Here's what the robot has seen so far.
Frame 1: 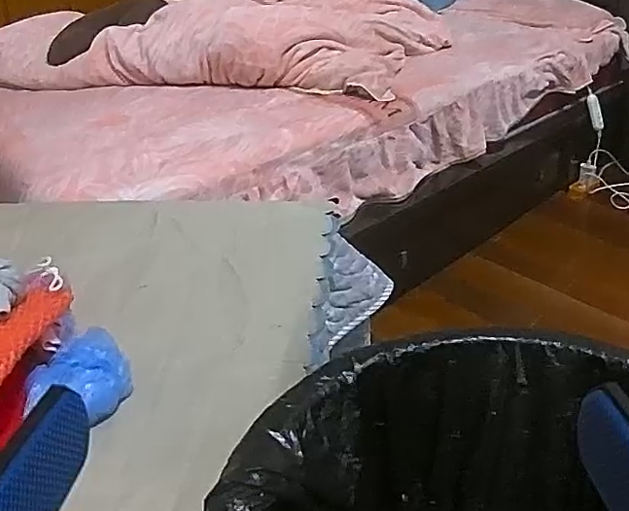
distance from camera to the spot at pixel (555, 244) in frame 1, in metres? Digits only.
1.48
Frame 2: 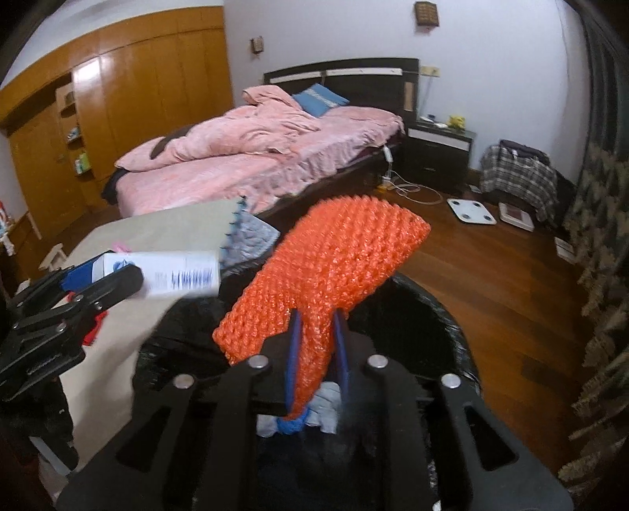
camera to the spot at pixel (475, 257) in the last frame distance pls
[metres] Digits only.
1.03
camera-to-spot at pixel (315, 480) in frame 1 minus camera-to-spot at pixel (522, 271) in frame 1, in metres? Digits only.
-1.05
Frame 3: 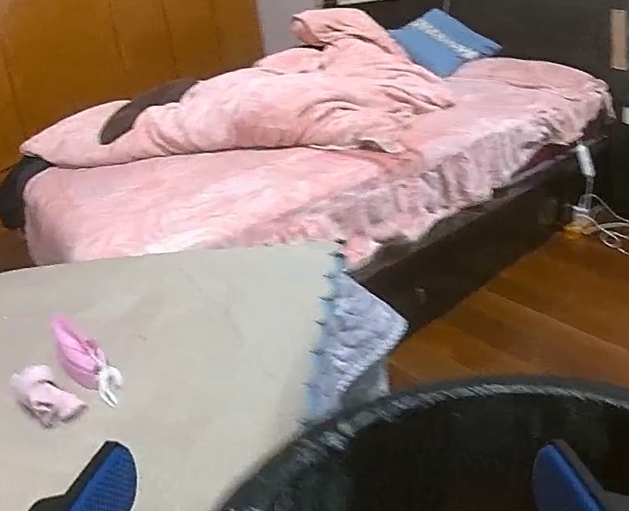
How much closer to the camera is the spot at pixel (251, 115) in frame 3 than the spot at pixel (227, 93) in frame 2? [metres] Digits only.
1.71
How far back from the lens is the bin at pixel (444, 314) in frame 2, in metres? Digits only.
0.22
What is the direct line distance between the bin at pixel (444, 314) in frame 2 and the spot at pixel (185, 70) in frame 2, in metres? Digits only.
3.82
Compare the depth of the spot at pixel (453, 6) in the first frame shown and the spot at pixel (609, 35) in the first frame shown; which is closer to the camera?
spot at pixel (609, 35) in the first frame shown
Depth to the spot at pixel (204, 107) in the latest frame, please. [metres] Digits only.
1.25
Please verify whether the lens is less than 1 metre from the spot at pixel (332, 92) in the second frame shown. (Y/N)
N.
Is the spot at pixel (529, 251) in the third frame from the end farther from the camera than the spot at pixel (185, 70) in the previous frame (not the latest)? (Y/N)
N.
